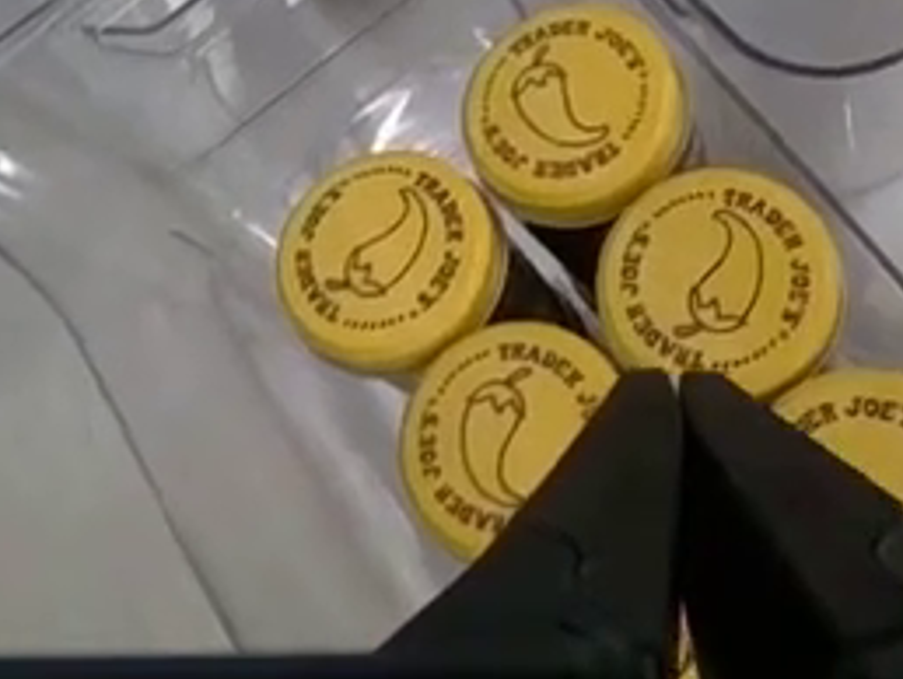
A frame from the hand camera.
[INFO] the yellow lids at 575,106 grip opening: 5.0 cm
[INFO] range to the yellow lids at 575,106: 25.0 cm
